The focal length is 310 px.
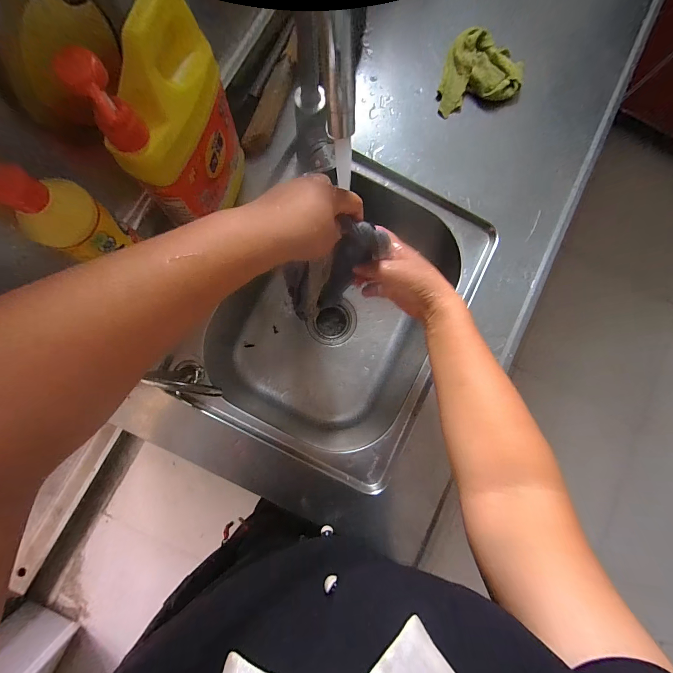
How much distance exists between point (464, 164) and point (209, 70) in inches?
16.32

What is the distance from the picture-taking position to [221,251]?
19.0 cm

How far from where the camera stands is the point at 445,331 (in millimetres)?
342

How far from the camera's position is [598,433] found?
1.510 metres

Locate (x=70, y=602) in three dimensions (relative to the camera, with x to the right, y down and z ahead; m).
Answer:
(-0.903, 0.902, 1.049)

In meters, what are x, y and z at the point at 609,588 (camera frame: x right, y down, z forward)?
(0.184, 0.169, 0.208)

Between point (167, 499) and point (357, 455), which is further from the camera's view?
point (167, 499)

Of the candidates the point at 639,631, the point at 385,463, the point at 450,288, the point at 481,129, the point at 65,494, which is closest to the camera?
the point at 639,631

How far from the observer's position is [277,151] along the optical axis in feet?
1.629

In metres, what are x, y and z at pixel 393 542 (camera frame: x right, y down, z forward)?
(0.081, 0.294, 0.441)

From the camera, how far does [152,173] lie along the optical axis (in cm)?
29.1

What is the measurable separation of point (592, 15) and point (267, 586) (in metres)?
1.041

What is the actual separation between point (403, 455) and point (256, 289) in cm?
41.6

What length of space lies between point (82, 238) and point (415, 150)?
490mm

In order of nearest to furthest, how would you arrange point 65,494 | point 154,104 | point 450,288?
point 154,104
point 450,288
point 65,494

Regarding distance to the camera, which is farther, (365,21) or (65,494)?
(65,494)

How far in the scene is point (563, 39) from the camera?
0.634 meters

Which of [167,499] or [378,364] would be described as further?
[167,499]

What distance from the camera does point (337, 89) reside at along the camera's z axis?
220 millimetres

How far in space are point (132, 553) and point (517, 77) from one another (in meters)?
1.704

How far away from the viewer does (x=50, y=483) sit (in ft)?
3.401

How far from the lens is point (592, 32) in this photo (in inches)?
23.70

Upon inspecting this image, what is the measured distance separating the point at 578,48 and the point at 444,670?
0.984 metres
